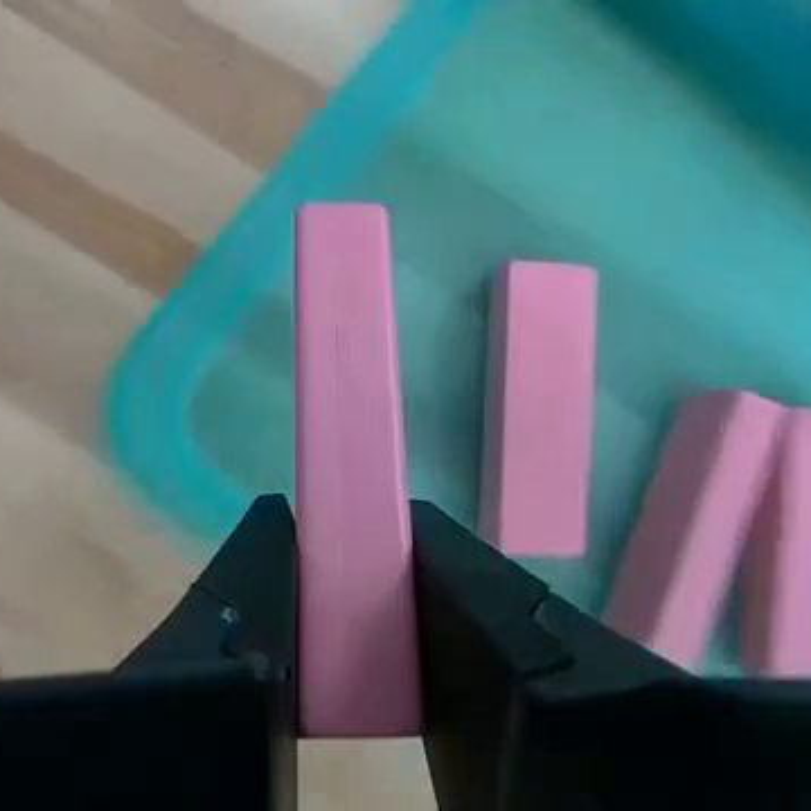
How far should the jaws open to grab the pink block seen at 352,508? Reply in plain English.

Just about 0.013 meters.

So how far away from us is the pink block seen at 352,508 in this picture? Reply in plain English.

0.091 meters from the camera.

how big is the pink block seen at 352,508 lengthwise
Reply in plain English.

I'd put the pink block seen at 352,508 at 0.071 meters.

